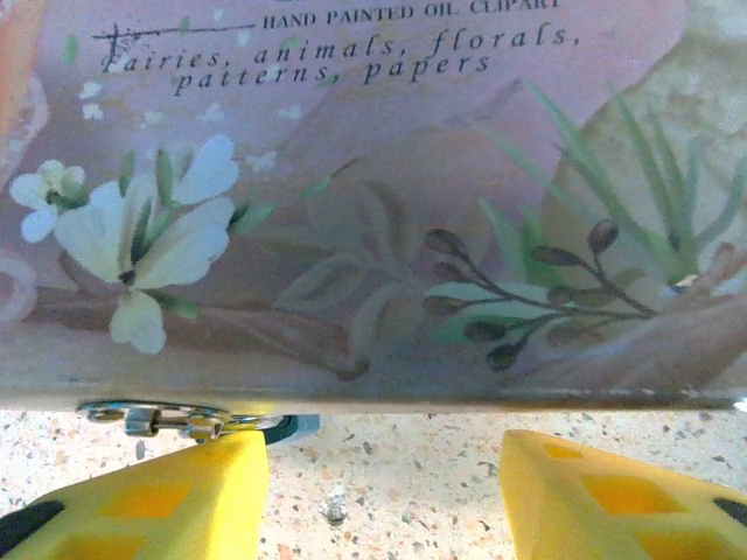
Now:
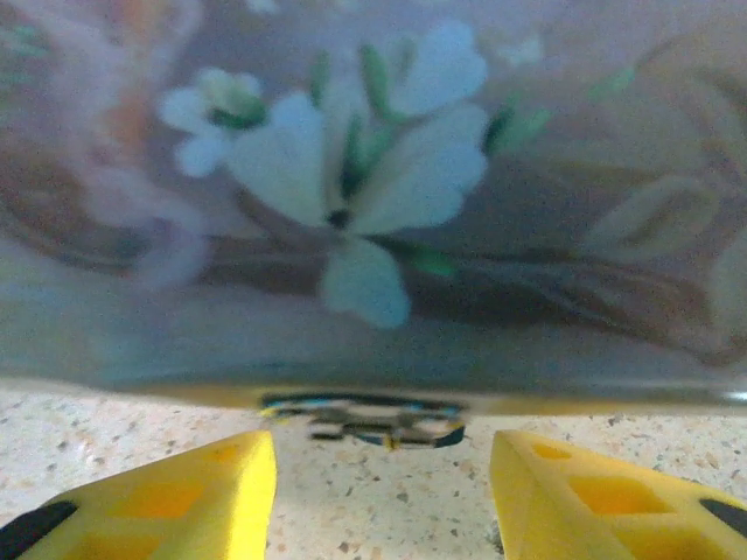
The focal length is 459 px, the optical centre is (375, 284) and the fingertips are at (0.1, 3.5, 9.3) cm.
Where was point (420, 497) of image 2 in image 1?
[271, 478]
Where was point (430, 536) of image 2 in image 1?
[275, 510]
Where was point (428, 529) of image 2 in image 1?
[274, 504]
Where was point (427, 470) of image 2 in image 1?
[278, 455]
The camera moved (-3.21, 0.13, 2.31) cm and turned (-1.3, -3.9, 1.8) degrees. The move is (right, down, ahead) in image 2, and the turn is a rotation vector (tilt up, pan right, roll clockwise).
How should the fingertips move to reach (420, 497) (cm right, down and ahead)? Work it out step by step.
Same point in image 1: (271, 478)
Lens distortion: small
Corrected for the turn = (271, 478) rotated by (1.3, 3.9, -1.8) degrees = (310, 466)
Parallax in x = 310 - 420 = -110 px
Pixels from centre = 310 - 375 = -65 px
Depth = (focal length * move right - pixels from centre * move ahead) / parallax = (459 * (-3.21) - (-65) * 2.31) / (-110) = (-1473.39 - (-150.15)) / (-110) = -1323.24 / (-110) = 12.0 cm
Right of the camera = (x - centre x) * depth / focal length = (420 - 375) * 12.0 / 459 = 1.2 cm
Down from the camera = (y - centre y) * depth / focal length = (497 - 284) * 12.0 / 459 = 5.6 cm
From the fingertips = (right, down, depth) - fingertips = (1.2, 5.6, 12.0) - (0.1, 3.5, 9.3) = (1.1, 2.1, 2.7) cm
If I closed now, would that point be between the fingertips? no
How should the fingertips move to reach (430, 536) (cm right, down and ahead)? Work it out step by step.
Same point in image 1: (275, 510)
Lens distortion: small
Corrected for the turn = (275, 510) rotated by (1.3, 3.9, -1.8) degrees = (315, 497)
Parallax in x = 315 - 430 = -115 px
Pixels from centre = 315 - 375 = -60 px
Depth = (focal length * move right - pixels from centre * move ahead) / parallax = (459 * (-3.21) - (-60) * 2.31) / (-115) = (-1473.39 - (-138.6)) / (-115) = -1334.79 / (-115) = 11.6 cm
Right of the camera = (x - centre x) * depth / focal length = (430 - 375) * 11.6 / 459 = 1.4 cm
Down from the camera = (y - centre y) * depth / focal length = (536 - 284) * 11.6 / 459 = 6.4 cm
From the fingertips = (right, down, depth) - fingertips = (1.4, 6.4, 11.6) - (0.1, 3.5, 9.3) = (1.3, 2.9, 2.3) cm
If I closed now, would that point be between the fingertips? no
